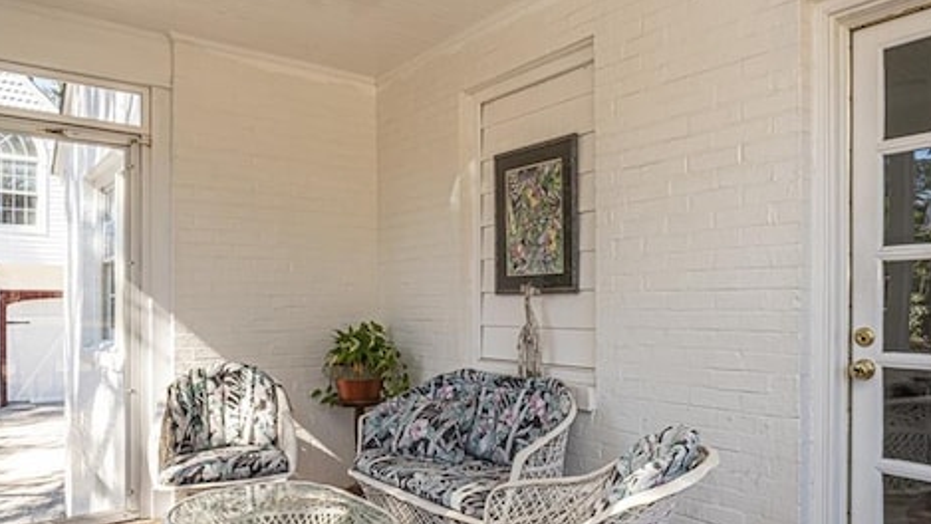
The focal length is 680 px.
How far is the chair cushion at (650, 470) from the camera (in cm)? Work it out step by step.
Opposite edges: (609, 486), (705, 447)
Physical size ≈ 27.2 cm
Size in the image = √((705 - 609)² + (486 - 447)²) = 104 px
Distance from the camera = focal length · physical size / size in the image = 680 · 27.2 / 104 = 177.8 cm
